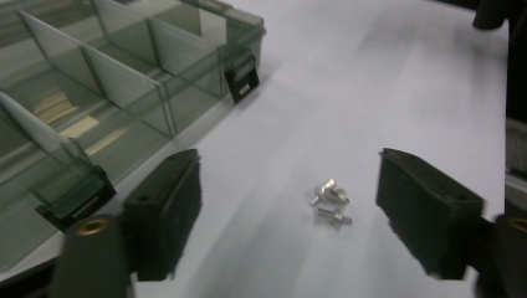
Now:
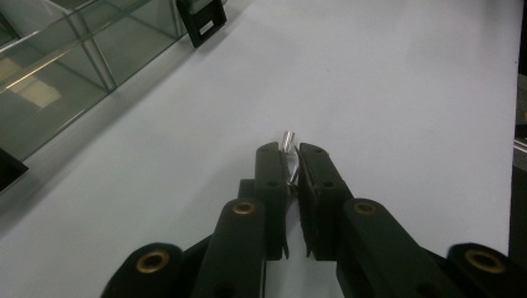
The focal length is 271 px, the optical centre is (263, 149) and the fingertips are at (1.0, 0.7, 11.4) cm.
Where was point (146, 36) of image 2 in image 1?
[200, 97]
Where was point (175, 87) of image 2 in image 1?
[220, 135]
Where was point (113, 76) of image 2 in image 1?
[177, 127]
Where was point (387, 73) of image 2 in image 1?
[392, 124]
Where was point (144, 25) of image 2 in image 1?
[199, 89]
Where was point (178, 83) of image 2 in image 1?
[222, 132]
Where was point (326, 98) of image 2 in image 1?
[343, 145]
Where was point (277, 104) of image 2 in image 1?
[303, 149]
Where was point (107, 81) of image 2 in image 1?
[172, 131]
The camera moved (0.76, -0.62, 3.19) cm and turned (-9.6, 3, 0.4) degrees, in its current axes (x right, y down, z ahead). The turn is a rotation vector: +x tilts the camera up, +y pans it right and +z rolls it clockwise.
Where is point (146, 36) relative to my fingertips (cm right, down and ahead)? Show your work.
In image 1: (200, 97)
Lens distortion: small
With the camera's turn undone = (200, 97) rotated by (9.6, -3, -0.4) degrees = (181, 47)
Shift in x = 181 - 146 = 35 px
Pixels from centre = 181 - 263 = -82 px
Depth = (focal length * move right - pixels from centre * move ahead) / shift = (271 * 0.76 - (-82) * 3.19) / 35 = (205.96 - (-261.58)) / 35 = 467.54 / 35 = 13.4 cm
Right of the camera = (x - centre x) * depth / focal length = (146 - 263) * 13.4 / 271 = -5.8 cm
Down from the camera = (y - centre y) * depth / focal length = (36 - 149) * 13.4 / 271 = -5.6 cm
From the fingertips = (right, down, depth) - fingertips = (-5.8, -5.6, 13.4) - (1.0, 0.7, 11.4) = (-6.8, -6.3, 2.0) cm
Would closing now pinch that exact spot? no
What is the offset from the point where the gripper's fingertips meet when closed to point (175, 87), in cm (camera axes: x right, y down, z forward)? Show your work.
In image 1: (220, 135)
Lens distortion: small
With the camera's turn undone = (220, 135) rotated by (9.6, -3, -0.4) degrees = (204, 89)
Shift in x = 204 - 175 = 29 px
Pixels from centre = 204 - 263 = -59 px
Depth = (focal length * move right - pixels from centre * move ahead) / shift = (271 * 0.76 - (-59) * 3.19) / 29 = (205.96 - (-188.21)) / 29 = 394.17 / 29 = 13.6 cm
Right of the camera = (x - centre x) * depth / focal length = (175 - 263) * 13.6 / 271 = -4.4 cm
Down from the camera = (y - centre y) * depth / focal length = (87 - 149) * 13.6 / 271 = -3.1 cm
From the fingertips = (right, down, depth) - fingertips = (-4.4, -3.1, 13.6) - (1.0, 0.7, 11.4) = (-5.4, -3.8, 2.2) cm
Would closing now pinch that exact spot? no
